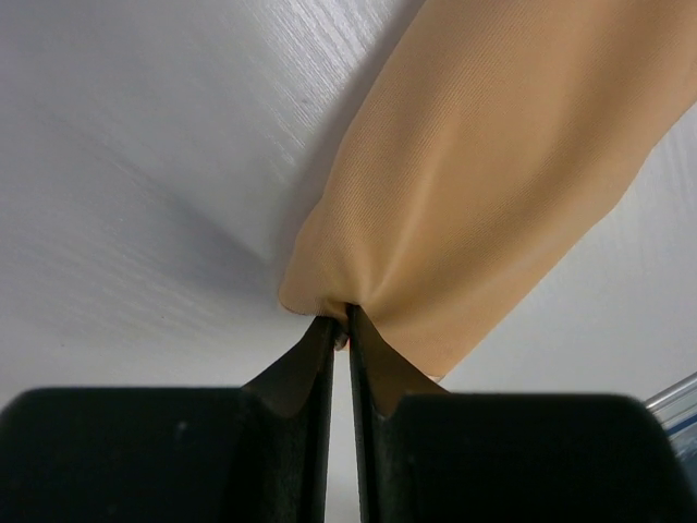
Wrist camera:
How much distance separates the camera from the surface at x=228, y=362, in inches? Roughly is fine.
6 in
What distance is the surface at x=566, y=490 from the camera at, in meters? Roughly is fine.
0.03 m
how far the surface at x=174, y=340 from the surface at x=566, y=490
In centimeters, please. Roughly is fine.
14 cm
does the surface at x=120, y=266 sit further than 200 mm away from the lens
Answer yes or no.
No
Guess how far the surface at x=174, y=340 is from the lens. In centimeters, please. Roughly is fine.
15 cm
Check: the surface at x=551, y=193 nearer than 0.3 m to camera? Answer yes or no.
Yes
